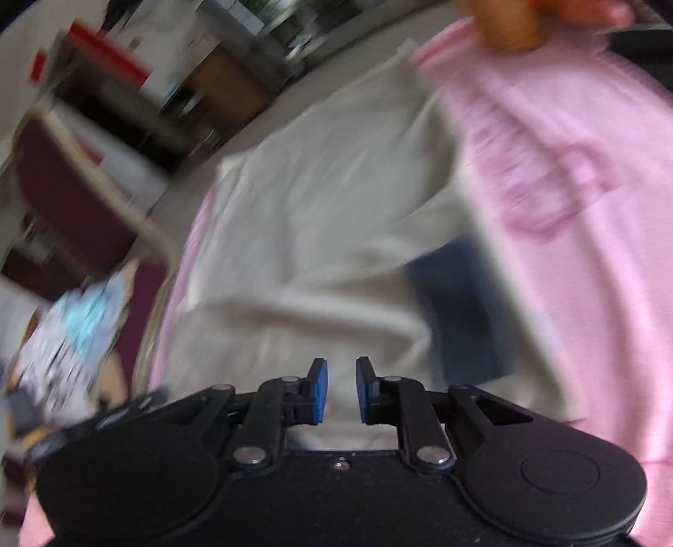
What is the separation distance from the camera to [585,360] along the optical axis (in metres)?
0.117

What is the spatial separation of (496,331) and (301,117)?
40.9 centimetres

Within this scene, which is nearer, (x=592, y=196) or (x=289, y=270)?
(x=592, y=196)

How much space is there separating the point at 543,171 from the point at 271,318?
0.765 ft

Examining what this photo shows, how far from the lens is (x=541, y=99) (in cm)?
18.5

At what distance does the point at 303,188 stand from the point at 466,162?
172 millimetres

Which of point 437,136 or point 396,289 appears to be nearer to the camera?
point 396,289

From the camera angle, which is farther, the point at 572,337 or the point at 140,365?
the point at 140,365

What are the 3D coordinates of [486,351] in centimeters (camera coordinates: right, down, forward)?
(7.2, 3.0, 14.4)

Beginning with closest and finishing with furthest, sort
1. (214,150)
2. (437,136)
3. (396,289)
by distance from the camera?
(396,289) < (437,136) < (214,150)

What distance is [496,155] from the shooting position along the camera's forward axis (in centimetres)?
19.5

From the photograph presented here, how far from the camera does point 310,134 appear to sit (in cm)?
36.8

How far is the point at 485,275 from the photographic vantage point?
0.519ft

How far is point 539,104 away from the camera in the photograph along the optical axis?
0.185 meters

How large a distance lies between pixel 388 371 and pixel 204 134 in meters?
2.500

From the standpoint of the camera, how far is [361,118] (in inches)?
12.27

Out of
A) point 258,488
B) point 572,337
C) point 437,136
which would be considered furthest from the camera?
point 437,136

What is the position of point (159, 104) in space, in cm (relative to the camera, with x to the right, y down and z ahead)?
(-156.0, -158.6, 196.9)

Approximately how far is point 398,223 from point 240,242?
0.212m

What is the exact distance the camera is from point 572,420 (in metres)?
0.111

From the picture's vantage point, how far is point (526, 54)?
0.693 ft

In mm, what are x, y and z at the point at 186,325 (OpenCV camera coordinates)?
(-189, 40, 344)

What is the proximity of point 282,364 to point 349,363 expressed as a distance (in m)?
0.058
